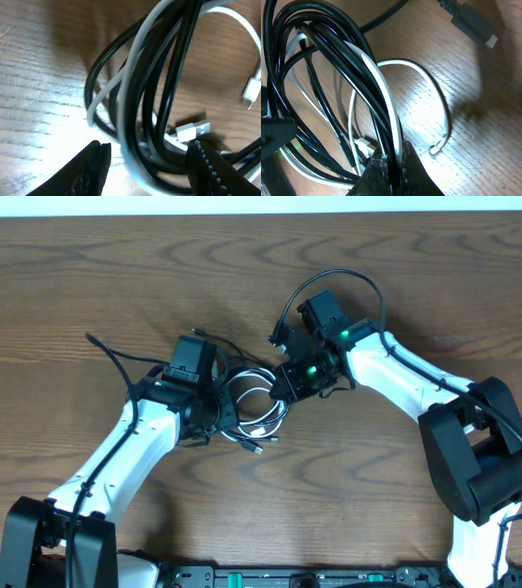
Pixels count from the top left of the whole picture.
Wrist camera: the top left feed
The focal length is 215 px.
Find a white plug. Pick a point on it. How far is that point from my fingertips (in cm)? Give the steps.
Where the fingertips would meet: pixel (147, 153), depth ≈ 9.5 cm
White plug: pixel (253, 90), depth ≈ 17.6 cm
Ahead = object depth - fingertip depth = 17.6 - 9.5 = 8.1 cm
Right of the fingertips ≈ 8.7 cm
Down from the fingertips ≈ -2.3 cm
Total distance = √(ahead² + right² + down²) = √(8.1² + 8.7² + (-2.3)²) = 12.1 cm
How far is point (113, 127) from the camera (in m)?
0.144
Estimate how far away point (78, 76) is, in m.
0.132
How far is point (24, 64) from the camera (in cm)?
12.1
